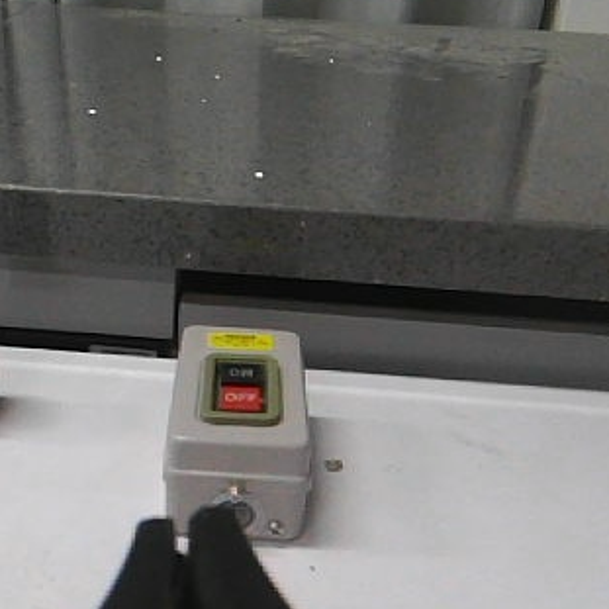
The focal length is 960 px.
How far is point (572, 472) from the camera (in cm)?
45.6
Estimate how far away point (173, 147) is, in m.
0.58
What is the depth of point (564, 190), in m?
0.53
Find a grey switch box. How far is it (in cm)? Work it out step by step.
Location: (237, 425)
Edge pixels: (170, 430), (309, 436)
Span in the image = sqrt((309 - 170)^2 + (436 - 430)^2) = 139 px
True span: about 5.5 cm
Distance = focal length * true span / span in the image = 960 * 5.5 / 139 = 38.0 cm
